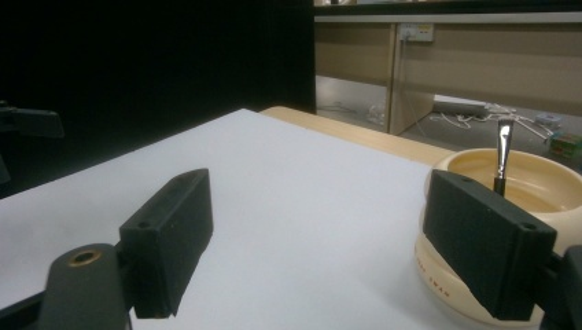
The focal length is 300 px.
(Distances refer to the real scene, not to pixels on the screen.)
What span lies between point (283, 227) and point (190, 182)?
0.252 meters

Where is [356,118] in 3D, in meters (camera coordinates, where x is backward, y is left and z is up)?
(-2.285, -0.502, 0.352)

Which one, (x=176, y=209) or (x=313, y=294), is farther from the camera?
(x=313, y=294)

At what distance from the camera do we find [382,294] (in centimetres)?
24.7

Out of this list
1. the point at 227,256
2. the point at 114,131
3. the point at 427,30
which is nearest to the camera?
the point at 227,256

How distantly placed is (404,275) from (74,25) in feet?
2.903

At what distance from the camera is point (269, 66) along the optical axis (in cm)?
136.1

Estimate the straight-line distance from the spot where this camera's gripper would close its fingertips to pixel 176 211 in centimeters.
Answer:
5.4

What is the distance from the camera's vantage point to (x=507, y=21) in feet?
4.348

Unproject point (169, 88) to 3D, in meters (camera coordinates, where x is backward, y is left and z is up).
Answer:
(-0.979, 0.398, 0.251)

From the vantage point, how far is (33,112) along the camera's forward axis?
0.285 meters

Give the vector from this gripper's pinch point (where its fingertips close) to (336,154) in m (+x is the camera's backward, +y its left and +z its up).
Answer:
(-0.342, -0.062, 0.022)

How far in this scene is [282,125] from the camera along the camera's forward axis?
1.858 ft

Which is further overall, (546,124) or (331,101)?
(331,101)

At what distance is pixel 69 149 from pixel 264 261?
765mm

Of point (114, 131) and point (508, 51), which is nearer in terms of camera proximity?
point (114, 131)

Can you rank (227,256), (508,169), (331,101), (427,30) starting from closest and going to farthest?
1. (508,169)
2. (227,256)
3. (427,30)
4. (331,101)

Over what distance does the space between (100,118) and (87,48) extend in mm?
184

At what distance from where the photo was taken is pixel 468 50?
1.502 meters

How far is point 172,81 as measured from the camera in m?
0.982

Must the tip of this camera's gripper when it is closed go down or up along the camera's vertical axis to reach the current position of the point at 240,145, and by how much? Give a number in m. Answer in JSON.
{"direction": "up", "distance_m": 0.041}

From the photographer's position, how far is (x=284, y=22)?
4.435 ft

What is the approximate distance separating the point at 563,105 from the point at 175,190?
71.97 inches

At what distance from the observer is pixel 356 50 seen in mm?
1891

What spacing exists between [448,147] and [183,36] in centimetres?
157.0

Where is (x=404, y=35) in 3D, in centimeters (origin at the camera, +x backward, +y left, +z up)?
(-164.3, -62.9, 71.8)

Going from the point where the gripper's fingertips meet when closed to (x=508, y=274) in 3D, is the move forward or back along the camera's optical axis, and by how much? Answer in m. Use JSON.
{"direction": "back", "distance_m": 0.059}
